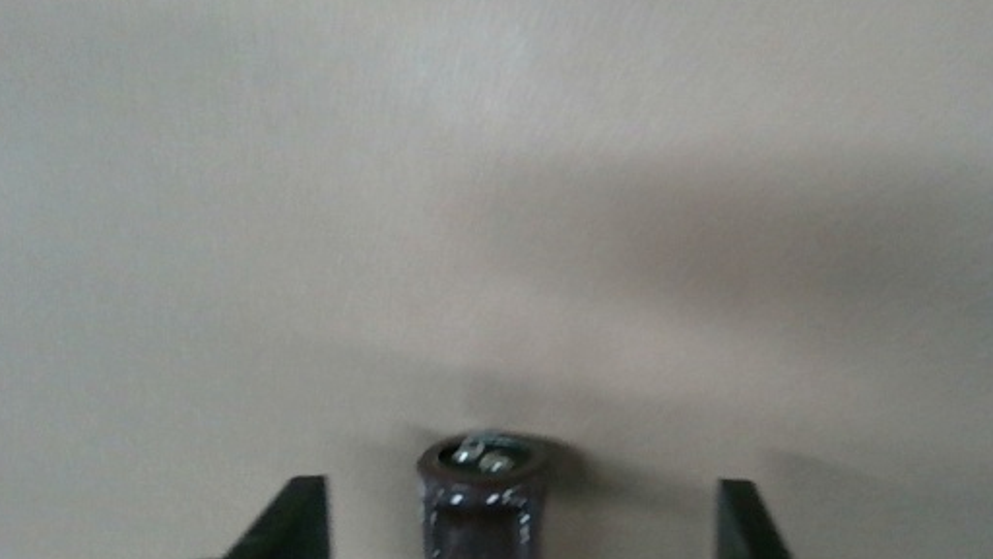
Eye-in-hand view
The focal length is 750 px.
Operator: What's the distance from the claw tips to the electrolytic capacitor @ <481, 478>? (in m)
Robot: 0.015 m
